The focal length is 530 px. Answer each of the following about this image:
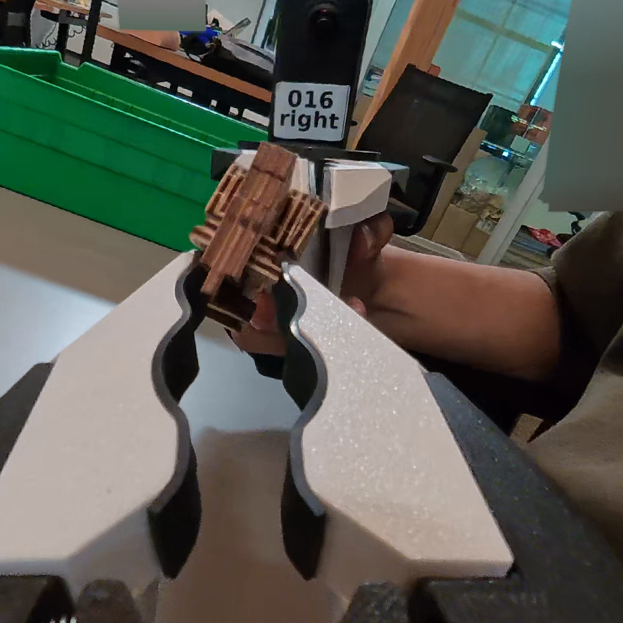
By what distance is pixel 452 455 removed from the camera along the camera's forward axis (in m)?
0.08

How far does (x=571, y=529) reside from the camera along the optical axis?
72mm

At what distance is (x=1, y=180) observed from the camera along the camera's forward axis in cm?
43.9

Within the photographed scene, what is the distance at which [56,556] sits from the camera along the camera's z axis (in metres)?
0.06

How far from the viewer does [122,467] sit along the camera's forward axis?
7.2cm

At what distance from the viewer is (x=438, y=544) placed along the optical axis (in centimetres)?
6.8

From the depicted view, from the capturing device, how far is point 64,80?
1.895 ft

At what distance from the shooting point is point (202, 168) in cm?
43.3

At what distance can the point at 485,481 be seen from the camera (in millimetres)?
77
